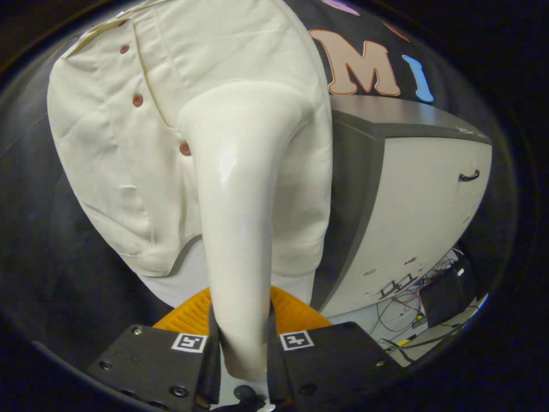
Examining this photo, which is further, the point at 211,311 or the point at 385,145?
the point at 385,145

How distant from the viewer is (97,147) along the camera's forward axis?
0.141 m

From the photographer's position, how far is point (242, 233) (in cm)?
8.7

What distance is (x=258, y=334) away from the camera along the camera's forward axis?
0.083m

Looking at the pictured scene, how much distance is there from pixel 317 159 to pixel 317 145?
16 mm

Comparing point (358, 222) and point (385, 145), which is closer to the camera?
point (385, 145)

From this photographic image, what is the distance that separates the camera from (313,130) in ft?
0.523

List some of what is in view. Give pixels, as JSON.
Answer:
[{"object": "cabinet", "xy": [422, 194]}, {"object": "dark box", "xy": [445, 294]}]

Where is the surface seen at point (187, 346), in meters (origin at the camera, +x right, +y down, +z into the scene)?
(-0.033, 0.068, 0.051)

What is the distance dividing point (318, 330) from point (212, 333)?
0.054 meters

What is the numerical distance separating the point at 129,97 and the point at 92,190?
6.82 inches

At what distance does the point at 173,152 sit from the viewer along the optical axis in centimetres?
15.6

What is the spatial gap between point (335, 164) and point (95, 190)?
13.02 inches

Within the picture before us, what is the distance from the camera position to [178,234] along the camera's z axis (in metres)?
0.215

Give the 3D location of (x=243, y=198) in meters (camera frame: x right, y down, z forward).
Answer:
(-0.015, -0.004, 0.089)

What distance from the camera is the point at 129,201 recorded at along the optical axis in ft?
0.634

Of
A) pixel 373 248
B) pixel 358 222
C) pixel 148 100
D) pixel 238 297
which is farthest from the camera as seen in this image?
pixel 373 248

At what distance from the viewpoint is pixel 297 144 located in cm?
16.5
